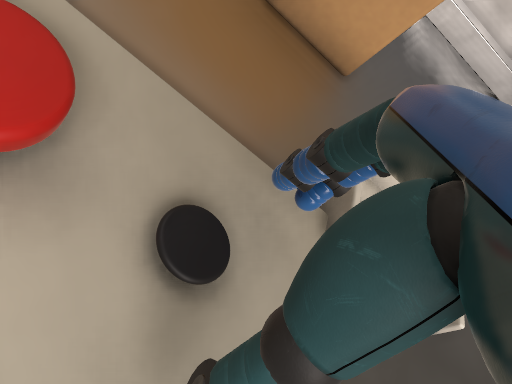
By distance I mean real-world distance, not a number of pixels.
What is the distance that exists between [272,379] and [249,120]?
0.652ft

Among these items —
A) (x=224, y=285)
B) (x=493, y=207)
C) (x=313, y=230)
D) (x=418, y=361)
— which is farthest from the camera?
(x=418, y=361)

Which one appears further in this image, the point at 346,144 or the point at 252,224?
the point at 252,224

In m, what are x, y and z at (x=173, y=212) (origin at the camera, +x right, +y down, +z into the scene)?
(-0.035, 0.009, 0.186)

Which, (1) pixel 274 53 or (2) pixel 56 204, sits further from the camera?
(1) pixel 274 53

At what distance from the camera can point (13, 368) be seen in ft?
0.454

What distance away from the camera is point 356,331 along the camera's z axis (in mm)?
87

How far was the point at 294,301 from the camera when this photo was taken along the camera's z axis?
0.098 meters

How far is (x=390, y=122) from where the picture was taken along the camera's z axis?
11.8cm

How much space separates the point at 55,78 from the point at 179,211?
0.070 m

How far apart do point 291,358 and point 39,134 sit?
11.0cm

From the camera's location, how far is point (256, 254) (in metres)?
0.221

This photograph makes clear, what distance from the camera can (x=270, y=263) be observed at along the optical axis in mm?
224

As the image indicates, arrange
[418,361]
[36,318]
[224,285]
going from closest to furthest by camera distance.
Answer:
1. [36,318]
2. [224,285]
3. [418,361]

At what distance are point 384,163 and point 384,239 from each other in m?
0.040

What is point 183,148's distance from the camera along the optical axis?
0.220 metres

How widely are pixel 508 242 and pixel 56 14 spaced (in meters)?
0.213

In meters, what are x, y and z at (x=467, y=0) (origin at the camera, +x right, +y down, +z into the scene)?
(0.296, -0.268, 0.613)

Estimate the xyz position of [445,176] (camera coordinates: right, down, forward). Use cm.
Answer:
(3.8, -0.3, 8.8)

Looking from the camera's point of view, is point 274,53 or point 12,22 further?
point 274,53

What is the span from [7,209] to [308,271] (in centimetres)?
11.8

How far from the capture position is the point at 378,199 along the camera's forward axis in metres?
0.089

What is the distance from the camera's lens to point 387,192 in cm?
8.9
